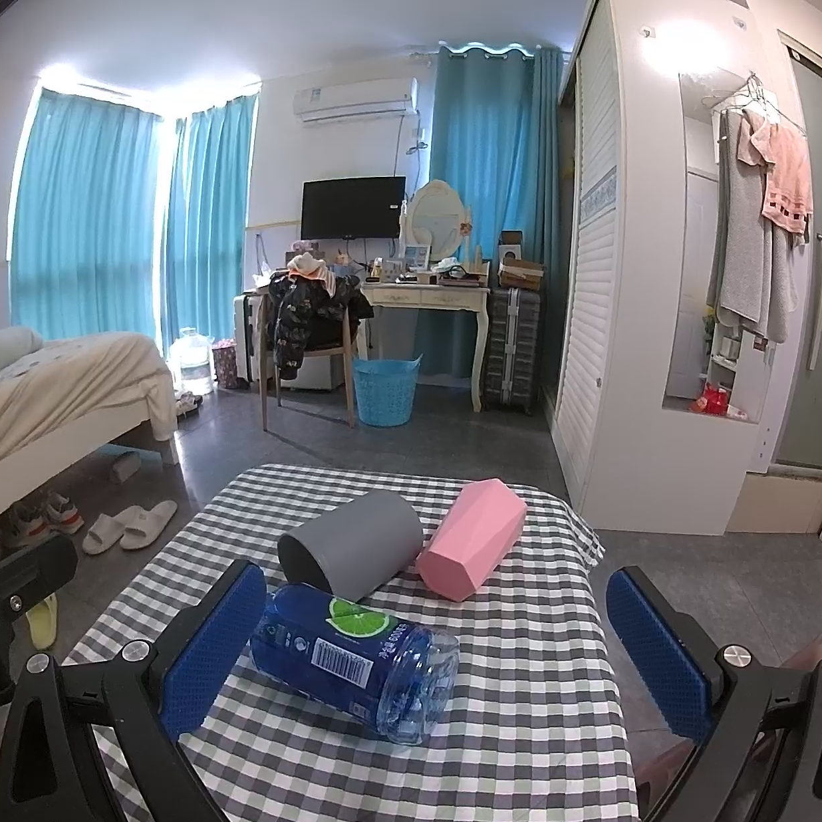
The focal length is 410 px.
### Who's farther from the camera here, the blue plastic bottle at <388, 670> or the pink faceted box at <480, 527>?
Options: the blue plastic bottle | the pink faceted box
the pink faceted box

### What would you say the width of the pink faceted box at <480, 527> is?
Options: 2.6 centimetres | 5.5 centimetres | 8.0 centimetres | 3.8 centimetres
5.5 centimetres

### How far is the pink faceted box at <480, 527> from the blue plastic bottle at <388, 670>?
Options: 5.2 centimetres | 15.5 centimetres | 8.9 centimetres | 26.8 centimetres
15.5 centimetres

